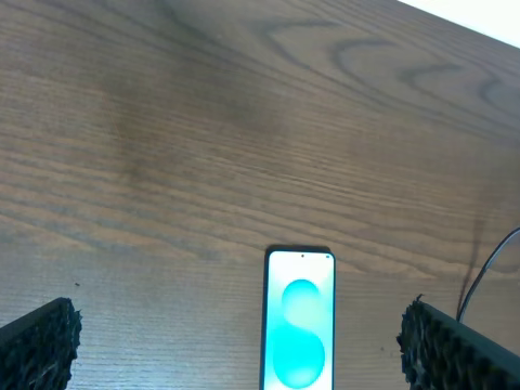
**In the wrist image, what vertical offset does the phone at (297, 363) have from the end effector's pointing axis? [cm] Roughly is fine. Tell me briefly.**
About 22 cm down.

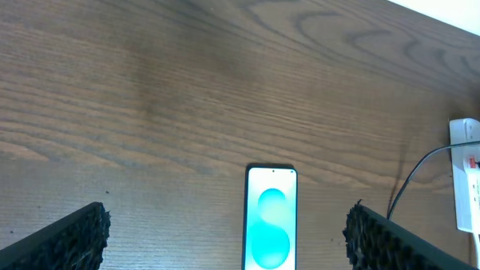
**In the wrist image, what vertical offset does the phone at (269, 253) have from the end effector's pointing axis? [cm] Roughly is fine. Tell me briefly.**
About 22 cm down.

